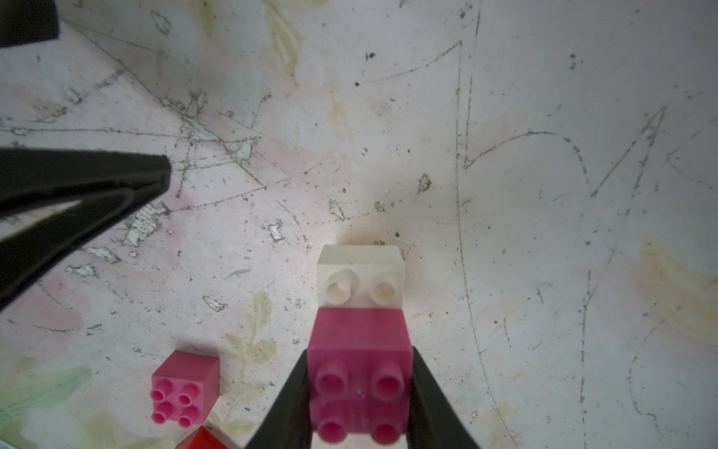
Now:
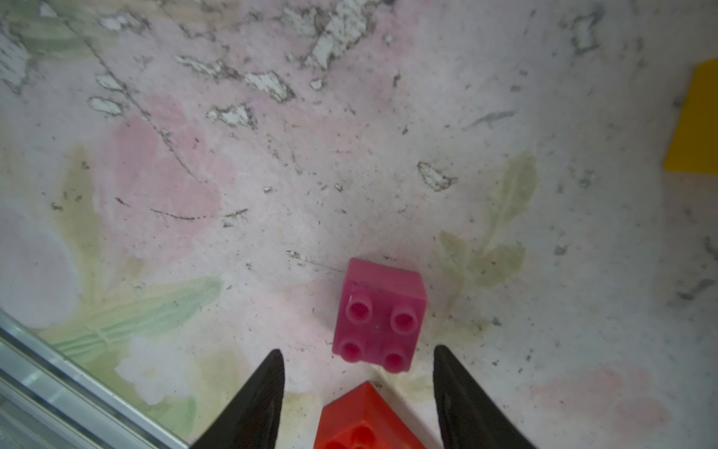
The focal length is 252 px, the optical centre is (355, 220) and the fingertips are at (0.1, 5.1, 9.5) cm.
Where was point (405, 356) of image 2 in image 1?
[190, 418]
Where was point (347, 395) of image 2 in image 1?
[189, 436]
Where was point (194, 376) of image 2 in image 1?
[80, 433]
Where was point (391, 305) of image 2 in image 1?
[178, 389]
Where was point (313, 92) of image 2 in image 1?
[131, 258]
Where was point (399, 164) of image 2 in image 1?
[192, 297]
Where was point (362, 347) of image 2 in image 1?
[164, 415]
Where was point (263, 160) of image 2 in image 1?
[106, 295]
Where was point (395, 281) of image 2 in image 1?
[188, 370]
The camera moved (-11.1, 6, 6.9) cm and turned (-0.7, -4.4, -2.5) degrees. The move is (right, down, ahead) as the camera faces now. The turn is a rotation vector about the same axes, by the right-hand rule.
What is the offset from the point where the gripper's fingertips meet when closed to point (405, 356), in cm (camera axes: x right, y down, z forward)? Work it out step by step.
In image 1: (190, 418)
Lens distortion: small
Without the rotation = (190, 418) rotated by (0.7, 4.4, 2.5) degrees = (210, 398)
Disparity in x = 210 - 405 = -195 px
Pixels from centre = 210 - 355 = -145 px
Depth = (focal length · move right - pixels from centre · move ahead) / disparity = (252 · (-11.1) - (-145) · 6.9) / (-195) = (-2797.2 - (-1000.5)) / (-195) = -1796.7 / (-195) = 9.2 cm
Right of the camera ≈ 1.8 cm
Down from the camera ≈ 4.7 cm
Offset = (right, down, depth) - fingertips = (1.8, 4.7, 9.2) - (0.1, 5.1, 9.5) = (1.7, -0.4, -0.3) cm
Between the fingers? yes
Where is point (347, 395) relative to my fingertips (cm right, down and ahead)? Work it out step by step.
In image 1: (189, 436)
Lens distortion: small
Without the rotation = (189, 436) rotated by (0.7, 4.4, 2.5) degrees = (208, 414)
Disparity in x = 208 - 347 = -139 px
Pixels from centre = 208 - 355 = -147 px
Depth = (focal length · move right - pixels from centre · move ahead) / disparity = (252 · (-11.1) - (-147) · 6.9) / (-139) = (-2797.2 - (-1014.3)) / (-139) = -1782.9 / (-139) = 12.8 cm
Right of the camera ≈ -0.4 cm
Down from the camera ≈ 8.3 cm
Offset = (right, down, depth) - fingertips = (-0.4, 8.3, 12.8) - (0.1, 5.1, 9.5) = (-0.5, 3.2, 3.3) cm
Between the fingers? no
